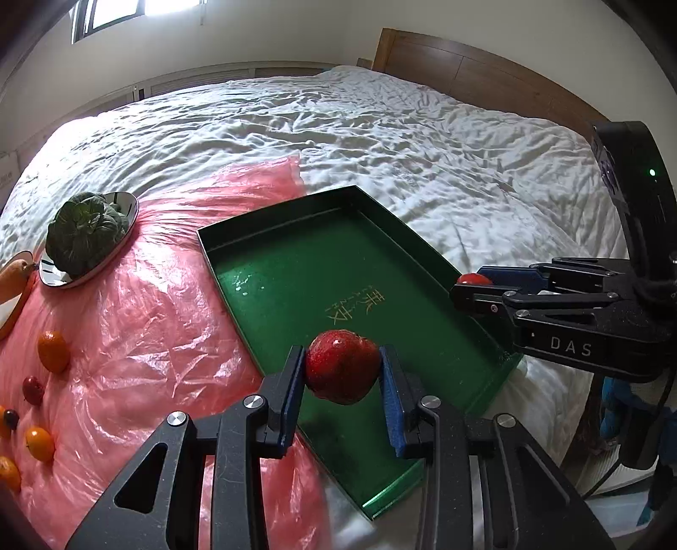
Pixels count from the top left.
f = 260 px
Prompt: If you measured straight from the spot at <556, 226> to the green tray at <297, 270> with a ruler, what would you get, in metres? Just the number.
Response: 0.637

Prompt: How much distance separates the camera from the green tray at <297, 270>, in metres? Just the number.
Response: 0.269

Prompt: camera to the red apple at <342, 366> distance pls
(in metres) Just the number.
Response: 0.098

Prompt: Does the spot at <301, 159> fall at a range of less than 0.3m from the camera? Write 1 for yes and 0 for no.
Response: 0

